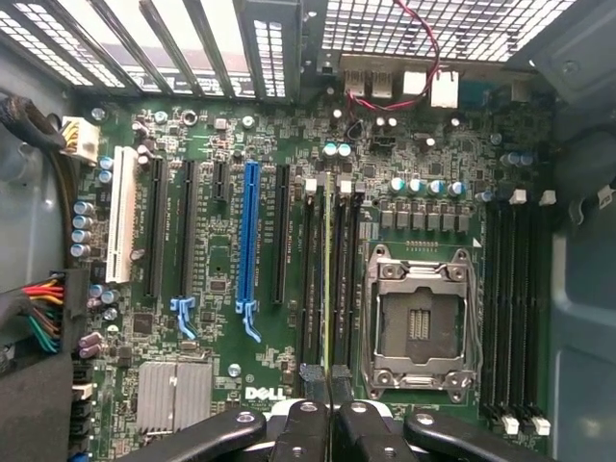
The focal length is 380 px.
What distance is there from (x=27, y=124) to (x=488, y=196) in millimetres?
275

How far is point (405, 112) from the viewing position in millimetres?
260

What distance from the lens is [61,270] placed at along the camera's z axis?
22.6 centimetres

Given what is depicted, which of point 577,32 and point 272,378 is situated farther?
point 272,378

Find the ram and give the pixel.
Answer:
(327, 278)

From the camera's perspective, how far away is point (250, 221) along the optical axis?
0.25 m

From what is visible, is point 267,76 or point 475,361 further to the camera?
point 475,361

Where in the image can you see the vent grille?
(432,24)

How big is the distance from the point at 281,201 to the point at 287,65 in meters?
0.08

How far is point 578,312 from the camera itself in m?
0.24

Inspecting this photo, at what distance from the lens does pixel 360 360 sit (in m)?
0.25

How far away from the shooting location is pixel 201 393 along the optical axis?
243 millimetres

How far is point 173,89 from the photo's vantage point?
0.24m

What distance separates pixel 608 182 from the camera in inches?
8.61

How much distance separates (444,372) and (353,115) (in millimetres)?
183

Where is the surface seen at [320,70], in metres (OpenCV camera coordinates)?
(0.008, -0.102, 0.234)

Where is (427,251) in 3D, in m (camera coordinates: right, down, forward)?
(0.082, 0.011, 0.258)

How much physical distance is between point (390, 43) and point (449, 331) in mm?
185

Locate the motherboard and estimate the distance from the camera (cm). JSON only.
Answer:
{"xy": [220, 269], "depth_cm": 25.3}
